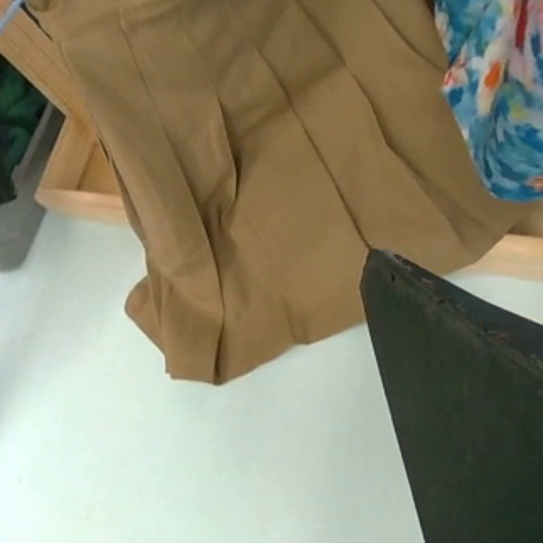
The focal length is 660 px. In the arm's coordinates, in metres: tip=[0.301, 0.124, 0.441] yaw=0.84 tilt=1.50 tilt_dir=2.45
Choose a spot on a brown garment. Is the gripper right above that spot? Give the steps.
Brown garment: pixel (257, 63)
Spot straight below the gripper: (466, 508)
Offset right in the image ≈ -0.053 m
Offset up in the image ≈ 0.285 m
Image right, in the arm's axes = (cos(yaw), sin(yaw)) = (cos(0.84), sin(0.84)) = (0.667, 0.745)
Image up, in the arm's axes = (-sin(yaw), cos(yaw)) = (-0.745, 0.667)
Move = offset right × image right + offset up × image up = -0.053 × (0.667, 0.745) + 0.285 × (-0.745, 0.667) = (-0.248, 0.151) m
New position = tip + move = (0.301, 0.124) + (-0.248, 0.151) = (0.053, 0.275) m
Length of the move = √((-0.248)² + 0.151²) = 0.290 m
Lined up (within 0.02 m)? 0.290 ≥ 0.02, so no
